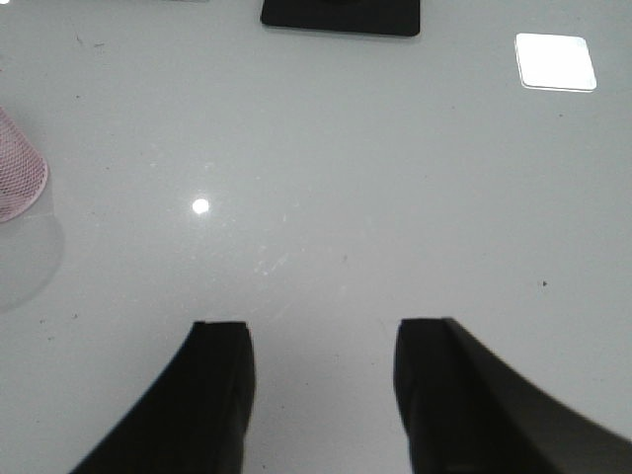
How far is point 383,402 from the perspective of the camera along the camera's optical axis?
1.062ft

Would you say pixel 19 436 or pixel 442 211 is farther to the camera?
pixel 442 211

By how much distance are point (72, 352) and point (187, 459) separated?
0.309 m

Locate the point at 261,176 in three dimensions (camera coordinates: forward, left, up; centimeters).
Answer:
(41.1, 4.4, 4.2)

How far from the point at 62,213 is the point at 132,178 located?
0.197ft

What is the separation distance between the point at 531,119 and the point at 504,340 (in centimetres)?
21.2

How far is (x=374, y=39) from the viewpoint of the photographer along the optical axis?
0.494 meters

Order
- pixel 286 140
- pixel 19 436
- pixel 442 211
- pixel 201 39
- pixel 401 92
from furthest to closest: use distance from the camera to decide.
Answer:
pixel 201 39 > pixel 401 92 > pixel 286 140 > pixel 442 211 > pixel 19 436

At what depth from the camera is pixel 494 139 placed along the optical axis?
433mm

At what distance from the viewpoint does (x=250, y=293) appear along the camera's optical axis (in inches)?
14.16

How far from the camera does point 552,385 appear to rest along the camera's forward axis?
1.085 ft

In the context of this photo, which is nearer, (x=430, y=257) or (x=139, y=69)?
(x=430, y=257)

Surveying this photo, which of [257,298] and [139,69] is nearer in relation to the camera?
[257,298]

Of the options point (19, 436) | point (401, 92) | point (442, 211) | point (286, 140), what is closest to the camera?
point (19, 436)

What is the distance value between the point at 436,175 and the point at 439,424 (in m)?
0.350

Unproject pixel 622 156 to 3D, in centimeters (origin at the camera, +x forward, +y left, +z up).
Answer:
(42.5, -26.8, 6.0)

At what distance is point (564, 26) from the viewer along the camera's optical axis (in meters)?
0.507

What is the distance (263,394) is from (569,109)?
0.369 m

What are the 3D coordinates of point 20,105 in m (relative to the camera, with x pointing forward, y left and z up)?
(0.446, 0.266, 0.109)

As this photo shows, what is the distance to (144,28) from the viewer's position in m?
0.498

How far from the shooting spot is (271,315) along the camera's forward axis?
13.85 inches

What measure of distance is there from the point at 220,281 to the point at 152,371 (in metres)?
0.076

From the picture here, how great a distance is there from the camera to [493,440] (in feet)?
0.256
